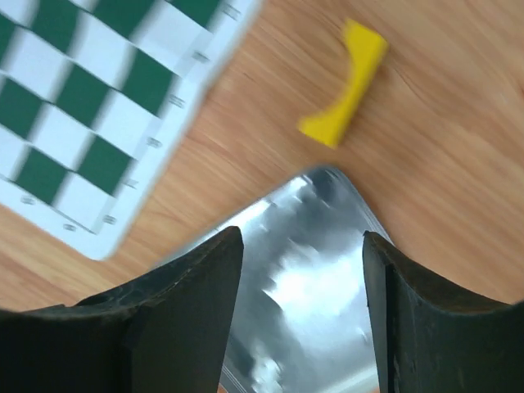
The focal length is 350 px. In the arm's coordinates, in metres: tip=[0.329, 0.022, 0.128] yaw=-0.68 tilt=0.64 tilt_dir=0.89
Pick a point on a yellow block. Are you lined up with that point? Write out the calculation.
Yellow block: at (324, 126)
Spot straight below the gripper: (309, 181)
Gap right in the image: about 0.011 m
Gap up in the image: about 0.041 m
Image right, in the arm's axes = (cos(yaw), sin(yaw)) = (cos(-0.68), sin(-0.68)) = (0.778, -0.629)
Image up, in the arm's axes = (-sin(yaw), cos(yaw)) = (0.629, 0.778)
Move = gap right * image right + gap up * image up = 0.011 * (0.778, -0.629) + 0.041 * (0.629, 0.778) = (0.034, 0.025) m
Target = tip + move = (0.329, 0.022) + (0.034, 0.025) = (0.363, 0.047) m
Distance to move = sqrt(0.034^2 + 0.025^2) = 0.042 m
Lined up (within 0.02 m)? 0.042 >= 0.02, so no
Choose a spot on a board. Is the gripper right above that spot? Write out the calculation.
Board: at (95, 70)
Spot straight below the gripper: (309, 181)
Gap right in the image: about -0.152 m
Gap up in the image: about 0.083 m
Image right, in the arm's axes = (cos(yaw), sin(yaw)) = (cos(-0.68), sin(-0.68)) = (0.778, -0.629)
Image up, in the arm's axes = (-sin(yaw), cos(yaw)) = (0.629, 0.778)
Move = gap right * image right + gap up * image up = -0.152 * (0.778, -0.629) + 0.083 * (0.629, 0.778) = (-0.066, 0.160) m
Target = tip + move = (0.329, 0.022) + (-0.066, 0.160) = (0.263, 0.182) m
Distance to move = sqrt((-0.066)^2 + 0.160^2) = 0.173 m
Lined up (within 0.02 m)? 0.173 >= 0.02, so no
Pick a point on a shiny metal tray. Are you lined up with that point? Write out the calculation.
Shiny metal tray: at (300, 347)
Spot straight below the gripper: (309, 181)
Gap right in the image: about -0.010 m
Gap up in the image: about -0.145 m
Image right, in the arm's axes = (cos(yaw), sin(yaw)) = (cos(-0.68), sin(-0.68)) = (0.778, -0.629)
Image up, in the arm's axes = (-sin(yaw), cos(yaw)) = (0.629, 0.778)
Move = gap right * image right + gap up * image up = -0.010 * (0.778, -0.629) + (-0.145) * (0.629, 0.778) = (-0.099, -0.107) m
Target = tip + move = (0.329, 0.022) + (-0.099, -0.107) = (0.230, -0.085) m
Distance to move = sqrt((-0.099)^2 + (-0.107)^2) = 0.146 m
Lined up (within 0.02 m)? 0.146 >= 0.02, so no
